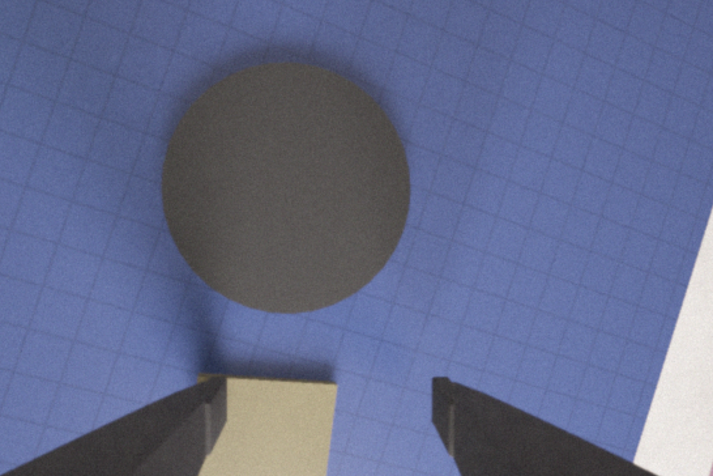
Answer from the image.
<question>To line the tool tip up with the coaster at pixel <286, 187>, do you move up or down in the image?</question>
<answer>Up.</answer>
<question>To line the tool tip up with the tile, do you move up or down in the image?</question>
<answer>Down.</answer>
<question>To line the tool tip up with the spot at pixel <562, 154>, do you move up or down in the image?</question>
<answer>Up.</answer>
